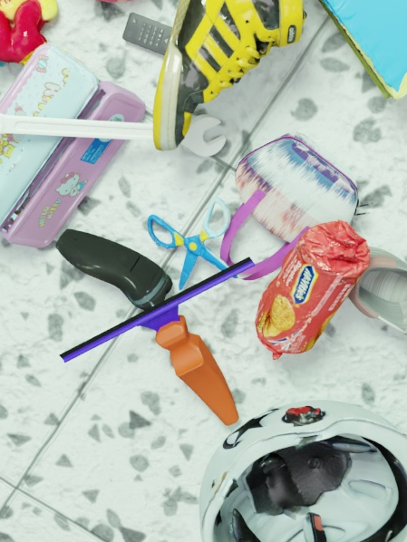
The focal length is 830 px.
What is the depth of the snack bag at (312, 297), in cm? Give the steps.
Edges: (351, 226), (266, 348)
Physical span ≈ 16.1 cm
Span in pixels = √((351 − 266)² + (348 − 226)²) = 149 px
Distance from the camera = focal length × physical span ÷ span in pixels = 830 × 16.1 ÷ 149 = 89.7 cm
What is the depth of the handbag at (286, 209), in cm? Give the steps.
Edges: (220, 259), (349, 178)
Physical span ≈ 16.9 cm
Span in pixels = √((349 − 220)² + (259 − 178)²) = 152 px
Distance from the camera = focal length × physical span ÷ span in pixels = 830 × 16.9 ÷ 152 = 92.3 cm
